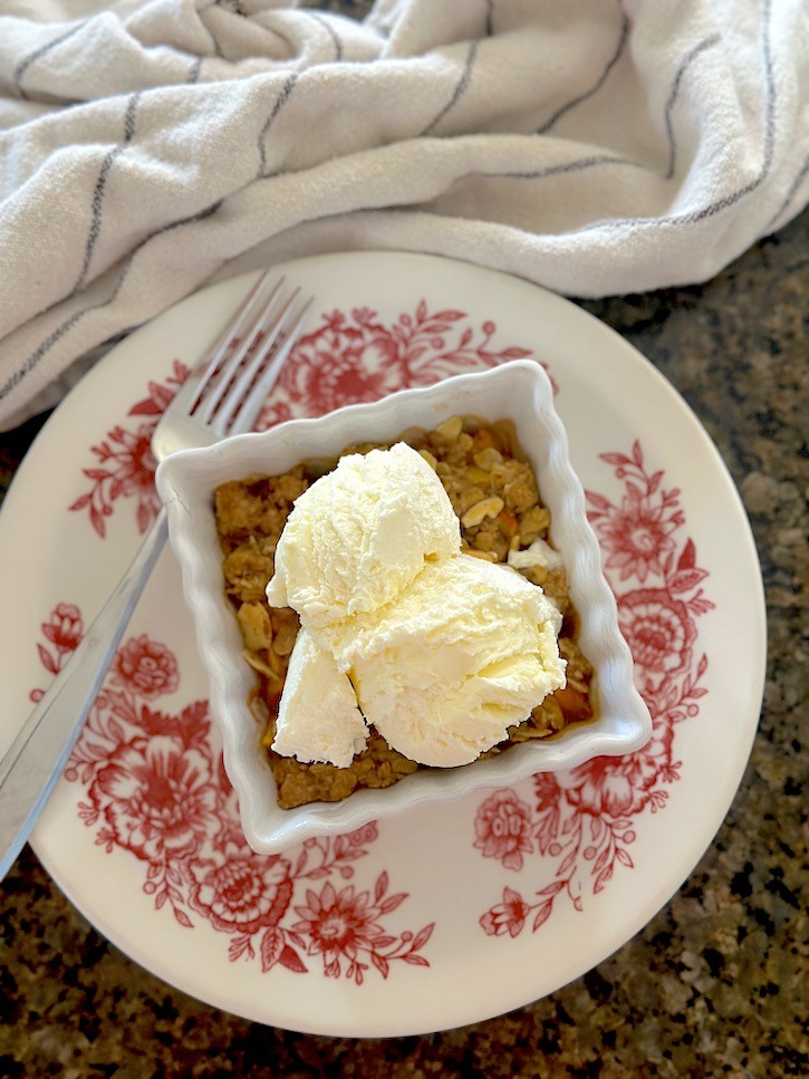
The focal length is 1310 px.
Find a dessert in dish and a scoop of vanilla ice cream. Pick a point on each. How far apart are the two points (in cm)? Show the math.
Dessert in dish: pixel (402, 608), depth: about 31.9 cm
Scoop of vanilla ice cream: pixel (453, 658), depth: about 31.5 cm
Difference across the image: about 1.7 cm
Depth difference = 31.9 - 31.5 = 0.4 cm
Total distance = sqrt(difference across the image^2 + depth difference^2) = sqrt(1.7^2 + 0.4^2) = 1.7 cm
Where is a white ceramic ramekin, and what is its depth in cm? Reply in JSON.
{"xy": [328, 441], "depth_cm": 35.3}
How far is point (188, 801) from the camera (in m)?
0.371
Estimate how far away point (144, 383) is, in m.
0.384
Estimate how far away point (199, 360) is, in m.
0.385
